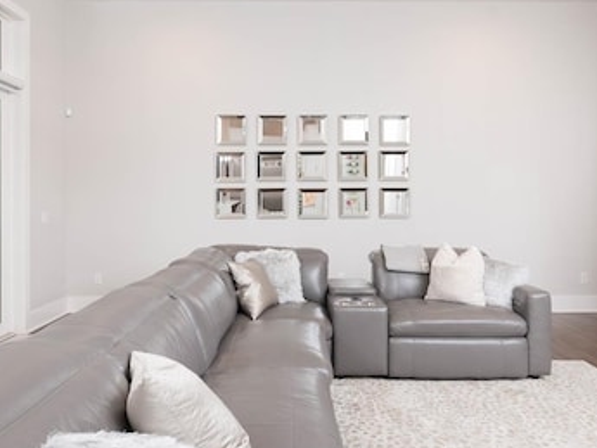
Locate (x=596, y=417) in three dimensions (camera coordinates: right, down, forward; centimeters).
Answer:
(169, 109, 297)

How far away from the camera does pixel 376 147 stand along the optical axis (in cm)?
568

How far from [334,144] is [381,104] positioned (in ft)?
2.30

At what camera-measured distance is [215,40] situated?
5606 mm

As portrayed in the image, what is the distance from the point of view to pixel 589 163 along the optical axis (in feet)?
18.8

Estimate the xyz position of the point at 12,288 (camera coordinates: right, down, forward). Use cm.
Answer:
(-267, 59, 472)

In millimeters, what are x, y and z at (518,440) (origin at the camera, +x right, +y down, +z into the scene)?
(1135, 1109, 2700)

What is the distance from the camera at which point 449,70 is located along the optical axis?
223 inches

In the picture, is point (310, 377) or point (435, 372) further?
point (435, 372)

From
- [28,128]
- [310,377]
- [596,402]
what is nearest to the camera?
[310,377]

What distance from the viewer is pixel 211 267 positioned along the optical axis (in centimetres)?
335

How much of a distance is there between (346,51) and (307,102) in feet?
2.45

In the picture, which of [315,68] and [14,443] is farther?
[315,68]

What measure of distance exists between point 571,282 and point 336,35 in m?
3.86

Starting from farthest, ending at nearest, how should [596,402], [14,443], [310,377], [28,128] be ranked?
[28,128] → [596,402] → [310,377] → [14,443]

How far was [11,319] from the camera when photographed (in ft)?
15.5

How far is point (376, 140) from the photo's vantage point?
18.6 ft

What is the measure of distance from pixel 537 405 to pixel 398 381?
87 centimetres

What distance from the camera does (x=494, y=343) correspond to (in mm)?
3587

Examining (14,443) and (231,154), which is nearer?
(14,443)

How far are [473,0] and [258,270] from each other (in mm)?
4119

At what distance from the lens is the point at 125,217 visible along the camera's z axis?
5743 millimetres

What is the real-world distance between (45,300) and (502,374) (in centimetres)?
437
